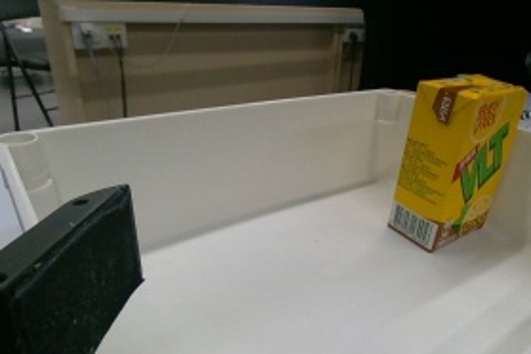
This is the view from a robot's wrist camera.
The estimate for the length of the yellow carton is twelve centimetres.
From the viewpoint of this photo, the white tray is twenty-four centimetres away.
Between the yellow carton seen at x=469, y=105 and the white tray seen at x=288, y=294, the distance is fifteen centimetres.
